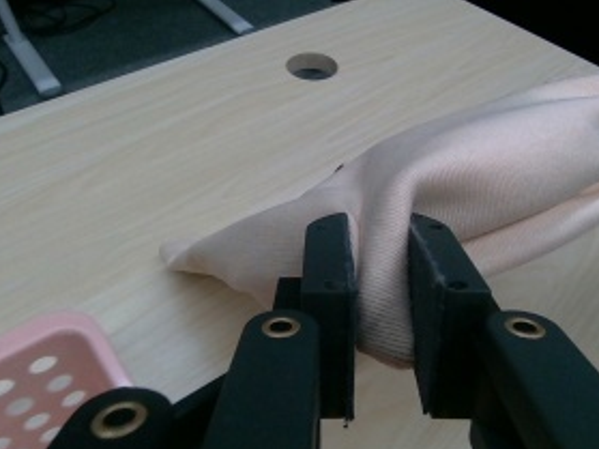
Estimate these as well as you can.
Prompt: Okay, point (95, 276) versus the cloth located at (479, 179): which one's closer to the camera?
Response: cloth located at (479, 179)

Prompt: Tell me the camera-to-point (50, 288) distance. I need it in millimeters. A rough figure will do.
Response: 288

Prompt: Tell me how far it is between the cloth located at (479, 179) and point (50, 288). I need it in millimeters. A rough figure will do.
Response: 267

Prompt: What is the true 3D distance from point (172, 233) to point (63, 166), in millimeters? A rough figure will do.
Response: 109

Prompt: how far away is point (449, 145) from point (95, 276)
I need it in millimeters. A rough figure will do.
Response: 247

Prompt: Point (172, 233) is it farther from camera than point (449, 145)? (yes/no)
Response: yes

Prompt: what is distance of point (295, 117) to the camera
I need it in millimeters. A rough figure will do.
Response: 397

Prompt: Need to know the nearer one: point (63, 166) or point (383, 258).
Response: point (383, 258)

